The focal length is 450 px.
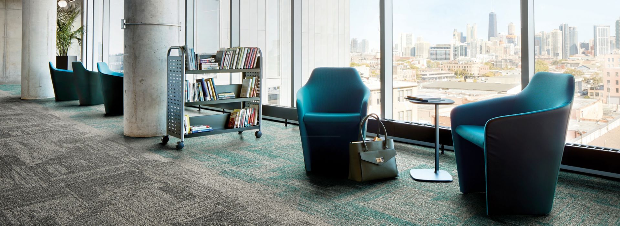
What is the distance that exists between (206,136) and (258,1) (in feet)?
9.64

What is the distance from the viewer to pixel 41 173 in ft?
11.3

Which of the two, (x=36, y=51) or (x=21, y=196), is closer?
(x=21, y=196)

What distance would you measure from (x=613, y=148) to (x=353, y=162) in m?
2.09

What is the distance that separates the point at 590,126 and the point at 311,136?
2.33 m

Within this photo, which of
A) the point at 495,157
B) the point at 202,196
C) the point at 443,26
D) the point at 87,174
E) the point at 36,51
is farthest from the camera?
the point at 36,51

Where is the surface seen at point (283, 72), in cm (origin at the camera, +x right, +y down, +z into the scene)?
(-40, -62, 683)

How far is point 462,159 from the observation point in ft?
9.86

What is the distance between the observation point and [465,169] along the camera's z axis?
3002 mm

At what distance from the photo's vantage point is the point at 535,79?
2.97 metres

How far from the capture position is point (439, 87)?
188 inches

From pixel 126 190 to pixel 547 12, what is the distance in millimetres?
3681

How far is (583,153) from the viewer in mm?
3521

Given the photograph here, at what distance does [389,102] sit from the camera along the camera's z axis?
5164 millimetres

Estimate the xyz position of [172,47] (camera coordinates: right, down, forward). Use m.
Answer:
(-1.45, -0.69, 4.76)

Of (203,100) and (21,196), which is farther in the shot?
(203,100)

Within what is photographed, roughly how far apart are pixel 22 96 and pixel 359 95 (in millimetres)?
8078

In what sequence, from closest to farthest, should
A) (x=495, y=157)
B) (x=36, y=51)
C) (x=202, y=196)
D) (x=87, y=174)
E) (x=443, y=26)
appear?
1. (x=495, y=157)
2. (x=202, y=196)
3. (x=87, y=174)
4. (x=443, y=26)
5. (x=36, y=51)

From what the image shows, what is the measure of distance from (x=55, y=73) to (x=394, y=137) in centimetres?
681

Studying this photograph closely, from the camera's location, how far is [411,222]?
2.47 meters

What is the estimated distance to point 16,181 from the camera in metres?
3.19

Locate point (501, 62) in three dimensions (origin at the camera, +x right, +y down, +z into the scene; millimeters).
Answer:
(1802, -475, 4242)

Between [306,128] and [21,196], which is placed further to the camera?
[306,128]
